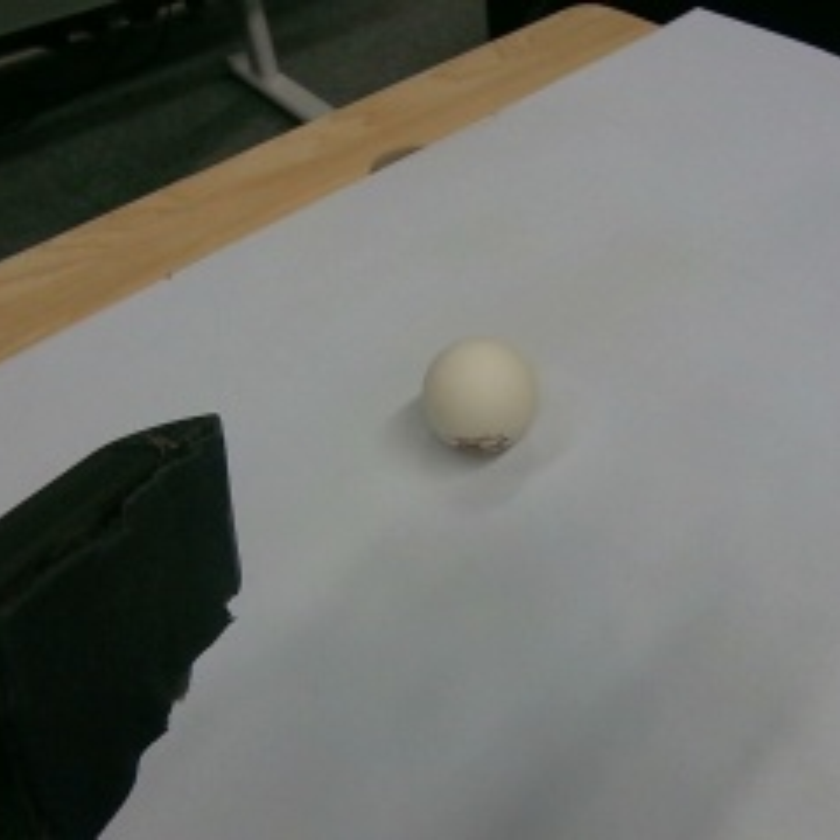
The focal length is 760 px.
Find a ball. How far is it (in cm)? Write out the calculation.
Location: (484, 393)
Opposite edges: (421, 397), (537, 397)
Span in pixels = 537 - 421 = 116 px
Real span: about 3.9 cm
Depth = focal length * real span / span in pixels = 760 * 3.9 / 116 = 25.6 cm
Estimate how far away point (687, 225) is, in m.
0.364
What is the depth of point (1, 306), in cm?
35.4
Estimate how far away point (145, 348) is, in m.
0.308
